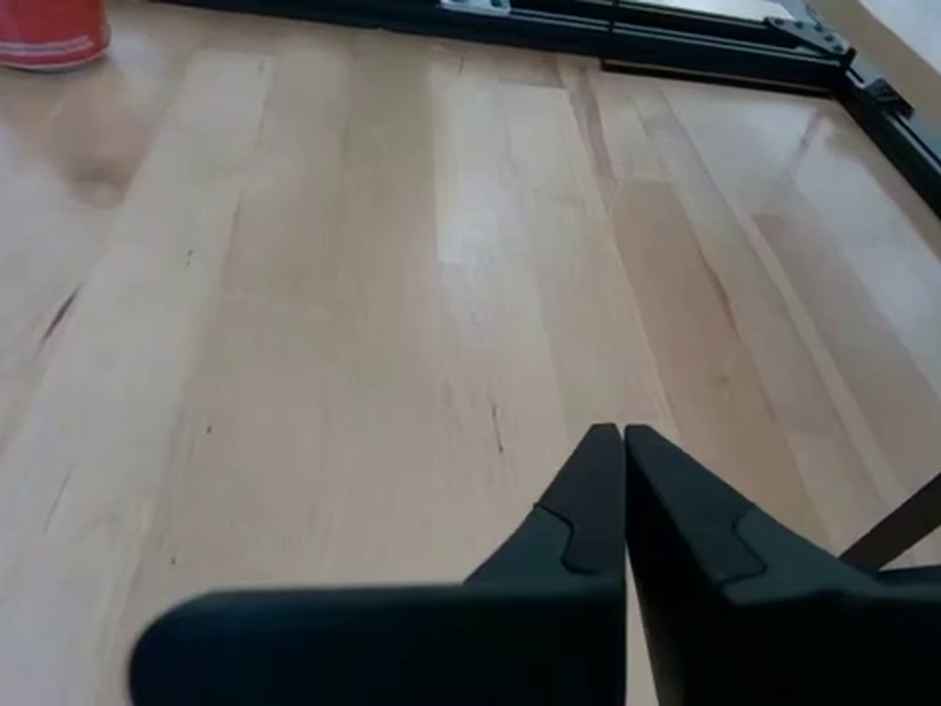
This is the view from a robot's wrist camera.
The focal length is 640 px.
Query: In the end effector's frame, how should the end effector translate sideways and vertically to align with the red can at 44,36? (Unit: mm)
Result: 272 left and 92 up
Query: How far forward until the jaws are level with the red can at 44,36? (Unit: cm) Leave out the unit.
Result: 26
